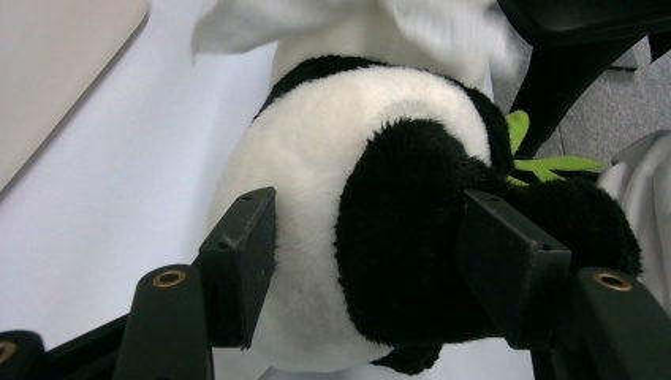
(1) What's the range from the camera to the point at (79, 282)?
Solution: Around 22.0 centimeters.
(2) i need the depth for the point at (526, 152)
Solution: The point at (526, 152) sits about 49.9 centimeters away.
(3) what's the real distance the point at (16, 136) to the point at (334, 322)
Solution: My estimate is 25.6 centimeters.
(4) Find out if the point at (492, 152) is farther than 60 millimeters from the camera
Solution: Yes
